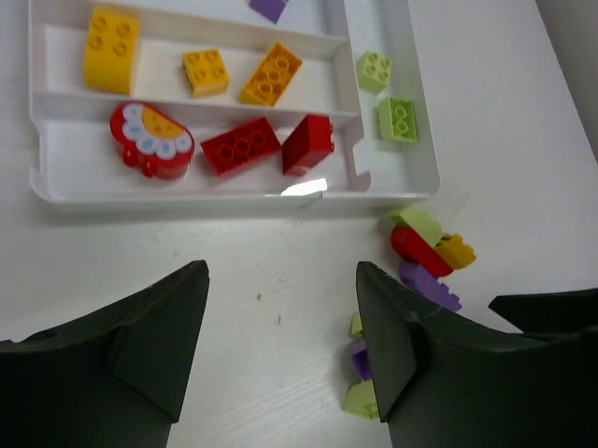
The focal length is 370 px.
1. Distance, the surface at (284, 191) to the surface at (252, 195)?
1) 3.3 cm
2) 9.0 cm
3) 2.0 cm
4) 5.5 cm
4
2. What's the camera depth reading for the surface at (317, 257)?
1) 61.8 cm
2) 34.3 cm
2
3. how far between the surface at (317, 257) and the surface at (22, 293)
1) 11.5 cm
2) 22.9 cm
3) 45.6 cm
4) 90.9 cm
2
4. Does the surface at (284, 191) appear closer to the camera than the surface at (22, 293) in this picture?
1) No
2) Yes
1
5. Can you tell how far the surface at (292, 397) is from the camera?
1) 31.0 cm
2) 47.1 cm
1
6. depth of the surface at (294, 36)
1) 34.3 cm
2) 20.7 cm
1
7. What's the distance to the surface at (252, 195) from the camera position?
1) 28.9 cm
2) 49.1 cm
1
